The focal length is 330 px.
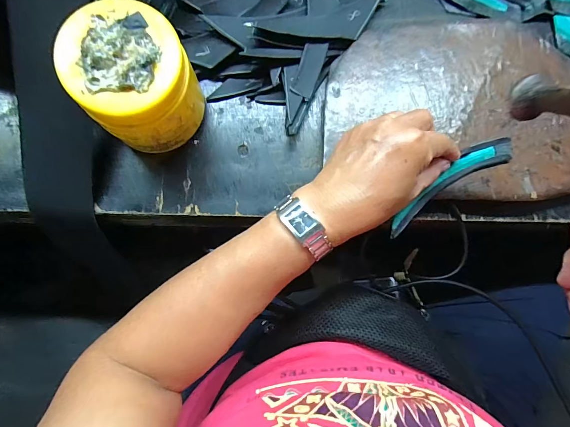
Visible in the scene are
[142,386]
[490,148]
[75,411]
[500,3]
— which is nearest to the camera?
[75,411]

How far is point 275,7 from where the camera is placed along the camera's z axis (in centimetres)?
31.3

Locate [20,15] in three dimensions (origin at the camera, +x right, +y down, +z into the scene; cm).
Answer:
(-22.3, -16.7, 26.8)

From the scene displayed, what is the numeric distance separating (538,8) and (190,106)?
36.1cm

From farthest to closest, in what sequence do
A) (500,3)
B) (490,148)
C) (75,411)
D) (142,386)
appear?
(500,3)
(490,148)
(142,386)
(75,411)

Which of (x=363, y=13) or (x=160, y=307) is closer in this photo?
(x=160, y=307)

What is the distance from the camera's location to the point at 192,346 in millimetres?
241

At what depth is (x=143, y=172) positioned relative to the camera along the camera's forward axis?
32.5 centimetres

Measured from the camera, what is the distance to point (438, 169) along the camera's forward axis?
0.287m

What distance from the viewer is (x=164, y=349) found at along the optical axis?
9.24 inches

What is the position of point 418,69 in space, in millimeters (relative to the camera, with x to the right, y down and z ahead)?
(127, -138, 328)

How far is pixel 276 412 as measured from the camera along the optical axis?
0.676ft

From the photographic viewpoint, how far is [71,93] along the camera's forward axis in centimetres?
23.1

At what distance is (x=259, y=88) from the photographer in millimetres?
334

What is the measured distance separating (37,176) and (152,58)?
16.9cm

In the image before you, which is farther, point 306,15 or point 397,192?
point 306,15

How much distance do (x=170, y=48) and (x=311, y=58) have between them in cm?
13.6

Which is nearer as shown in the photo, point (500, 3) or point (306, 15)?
point (306, 15)

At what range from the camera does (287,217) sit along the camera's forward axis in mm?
248

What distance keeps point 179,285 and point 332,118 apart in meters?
0.204

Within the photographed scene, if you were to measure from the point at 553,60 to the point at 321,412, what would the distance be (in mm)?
374

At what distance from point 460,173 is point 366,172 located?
117 millimetres

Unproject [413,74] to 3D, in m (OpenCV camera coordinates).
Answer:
(0.122, -0.133, 0.327)
